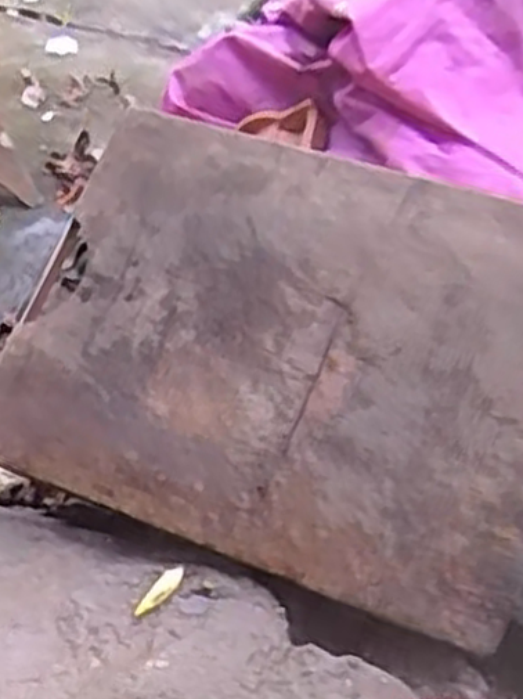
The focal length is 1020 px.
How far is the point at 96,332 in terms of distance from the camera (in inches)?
29.41

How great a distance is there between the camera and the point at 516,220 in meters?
0.71

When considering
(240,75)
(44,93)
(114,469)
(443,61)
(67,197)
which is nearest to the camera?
(114,469)

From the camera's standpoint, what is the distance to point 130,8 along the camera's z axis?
201.9 cm

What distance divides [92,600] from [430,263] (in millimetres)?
319

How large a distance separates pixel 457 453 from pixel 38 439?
292 millimetres

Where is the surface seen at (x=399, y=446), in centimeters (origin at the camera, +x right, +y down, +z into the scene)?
(8.9, 6.3, 66.1)

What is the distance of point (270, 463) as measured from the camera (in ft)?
2.22

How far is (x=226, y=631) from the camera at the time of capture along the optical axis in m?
0.62

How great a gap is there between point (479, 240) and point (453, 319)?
60mm

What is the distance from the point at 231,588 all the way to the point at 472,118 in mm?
456

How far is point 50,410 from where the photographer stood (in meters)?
0.73

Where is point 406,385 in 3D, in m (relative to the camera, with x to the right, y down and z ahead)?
(0.096, 0.024, 0.681)

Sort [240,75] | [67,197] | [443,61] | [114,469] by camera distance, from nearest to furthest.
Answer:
[114,469] < [443,61] < [240,75] < [67,197]

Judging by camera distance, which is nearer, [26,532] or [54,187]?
[26,532]

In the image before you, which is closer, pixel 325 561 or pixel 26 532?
pixel 325 561

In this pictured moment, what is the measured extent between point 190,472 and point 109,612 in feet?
0.36

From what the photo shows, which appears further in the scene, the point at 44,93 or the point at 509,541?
the point at 44,93

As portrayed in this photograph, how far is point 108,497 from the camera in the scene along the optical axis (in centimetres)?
69.1

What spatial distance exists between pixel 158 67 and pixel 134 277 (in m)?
1.24

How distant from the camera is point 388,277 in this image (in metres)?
0.71

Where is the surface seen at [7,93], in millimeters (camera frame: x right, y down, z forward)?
(-417, -417, 1717)

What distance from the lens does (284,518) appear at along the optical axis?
65.3 centimetres
